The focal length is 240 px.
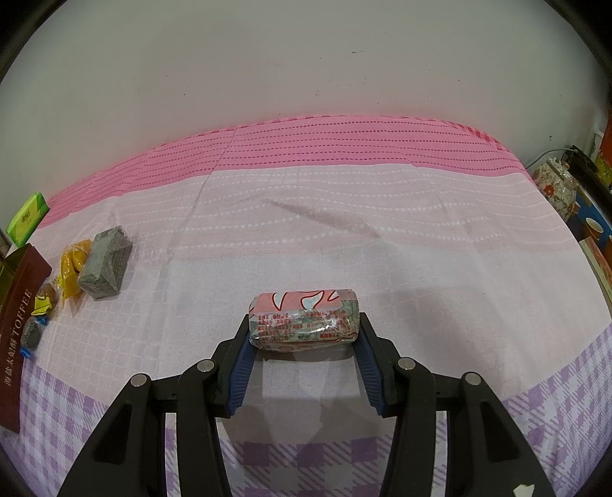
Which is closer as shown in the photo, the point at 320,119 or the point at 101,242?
the point at 101,242

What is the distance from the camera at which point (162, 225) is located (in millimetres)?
187

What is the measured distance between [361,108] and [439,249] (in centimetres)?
28.2

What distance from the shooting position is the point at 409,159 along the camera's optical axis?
0.24 m

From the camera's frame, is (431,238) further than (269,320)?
Yes

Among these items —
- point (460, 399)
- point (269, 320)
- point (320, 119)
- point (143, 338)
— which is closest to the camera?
point (460, 399)

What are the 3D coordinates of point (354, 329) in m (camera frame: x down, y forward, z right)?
(0.029, 0.096, 0.021)

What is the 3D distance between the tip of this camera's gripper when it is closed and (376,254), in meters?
0.07

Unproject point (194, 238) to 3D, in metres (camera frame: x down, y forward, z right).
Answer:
(-0.018, 0.172, -0.087)

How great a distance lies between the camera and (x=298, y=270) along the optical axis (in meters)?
0.15

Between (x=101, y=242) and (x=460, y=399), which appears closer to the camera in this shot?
(x=460, y=399)

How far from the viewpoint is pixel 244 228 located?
176mm

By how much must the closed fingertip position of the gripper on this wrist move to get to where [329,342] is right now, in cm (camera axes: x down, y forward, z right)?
(-0.1, -3.2, 0.9)

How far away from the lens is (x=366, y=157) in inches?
9.53

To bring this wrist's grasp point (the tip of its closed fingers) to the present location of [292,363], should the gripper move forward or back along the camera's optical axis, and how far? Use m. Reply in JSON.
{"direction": "back", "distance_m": 0.018}

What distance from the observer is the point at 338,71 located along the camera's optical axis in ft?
0.87

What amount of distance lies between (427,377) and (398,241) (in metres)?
0.11

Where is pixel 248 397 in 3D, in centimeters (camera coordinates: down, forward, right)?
(6.7, 10.0, -2.8)

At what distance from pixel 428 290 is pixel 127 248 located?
0.24 m

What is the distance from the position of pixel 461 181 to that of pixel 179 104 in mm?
418

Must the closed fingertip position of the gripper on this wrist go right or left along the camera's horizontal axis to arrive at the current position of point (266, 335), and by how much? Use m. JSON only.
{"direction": "left", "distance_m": 0.018}

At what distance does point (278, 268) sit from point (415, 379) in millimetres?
105

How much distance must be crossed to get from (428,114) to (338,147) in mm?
212

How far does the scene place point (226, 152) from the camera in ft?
0.89

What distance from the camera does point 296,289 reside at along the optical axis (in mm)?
139

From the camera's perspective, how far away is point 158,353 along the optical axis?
114 mm

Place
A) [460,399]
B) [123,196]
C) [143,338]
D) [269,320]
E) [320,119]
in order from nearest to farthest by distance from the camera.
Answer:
[460,399]
[269,320]
[143,338]
[123,196]
[320,119]
